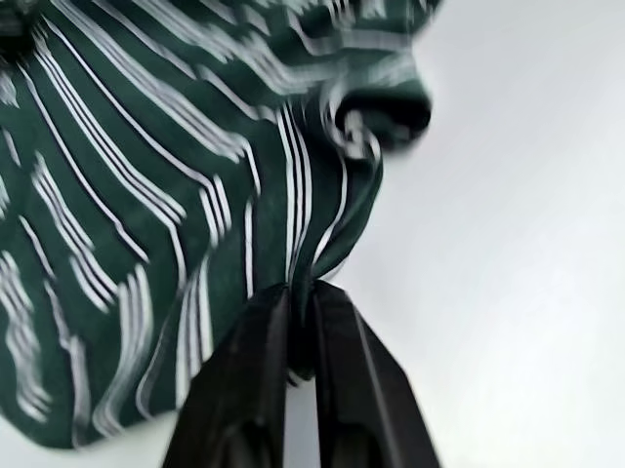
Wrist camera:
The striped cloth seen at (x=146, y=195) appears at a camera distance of 15.7 cm.
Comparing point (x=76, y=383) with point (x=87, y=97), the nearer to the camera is point (x=76, y=383).
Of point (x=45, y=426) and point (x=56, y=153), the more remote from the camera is point (x=56, y=153).
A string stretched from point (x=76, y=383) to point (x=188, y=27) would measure 20.7 cm.
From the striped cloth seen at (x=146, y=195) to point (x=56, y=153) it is 7.5 cm.
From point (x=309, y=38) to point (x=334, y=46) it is 1.5 cm.
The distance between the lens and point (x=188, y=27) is 18.1 cm.
